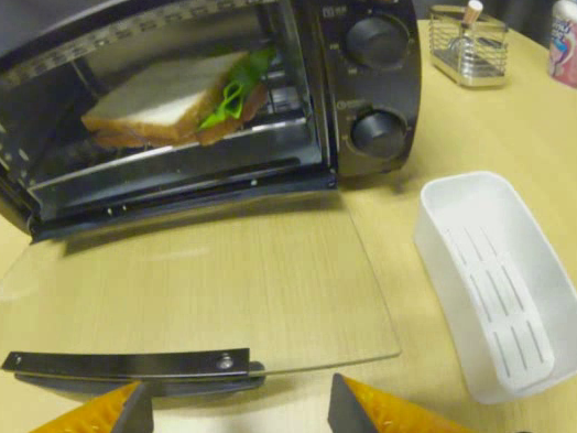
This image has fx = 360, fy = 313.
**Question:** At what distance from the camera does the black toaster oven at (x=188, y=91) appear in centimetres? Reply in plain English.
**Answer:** Approximately 23.6 centimetres.

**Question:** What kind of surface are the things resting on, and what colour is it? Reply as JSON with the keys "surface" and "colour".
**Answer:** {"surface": "tabletop", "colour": "light yellowish tan"}

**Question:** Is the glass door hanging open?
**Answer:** Yes, it is open.

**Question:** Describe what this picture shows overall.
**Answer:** A black toaster oven sits on a light tan tabletop with its glass door open and a sandwich with green leaves inside. To its right are a white plastic basket with slots, a small metal wire basket and part of a pink and white container. The orange and dark tips of a gripper show at the bottom edge.

